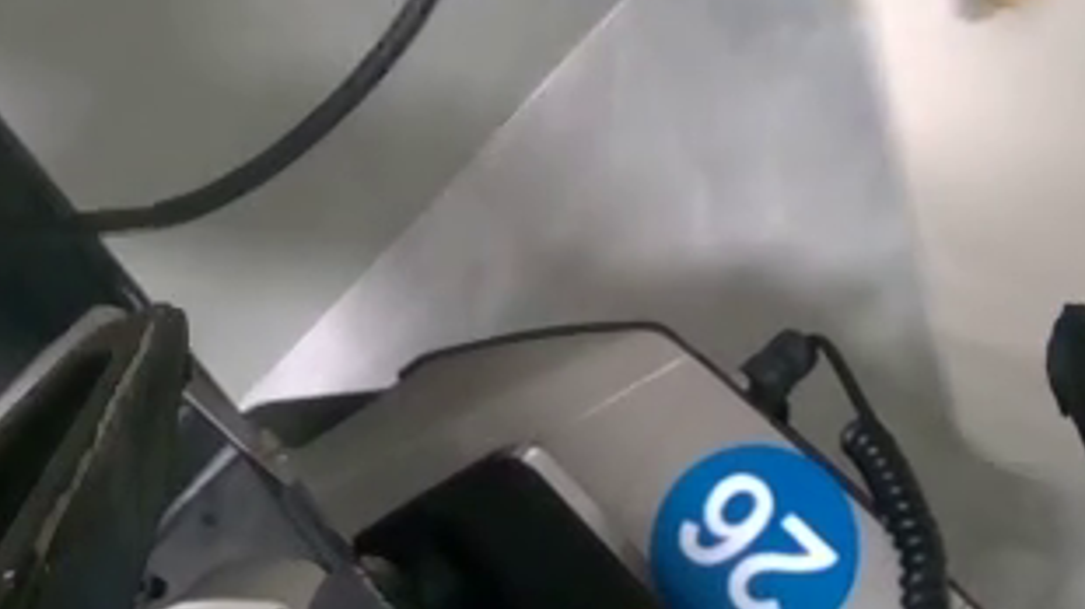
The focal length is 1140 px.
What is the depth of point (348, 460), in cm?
63.5
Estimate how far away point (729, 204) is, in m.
0.868
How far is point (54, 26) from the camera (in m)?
0.681
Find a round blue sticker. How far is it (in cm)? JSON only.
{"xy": [750, 551], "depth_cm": 52.6}
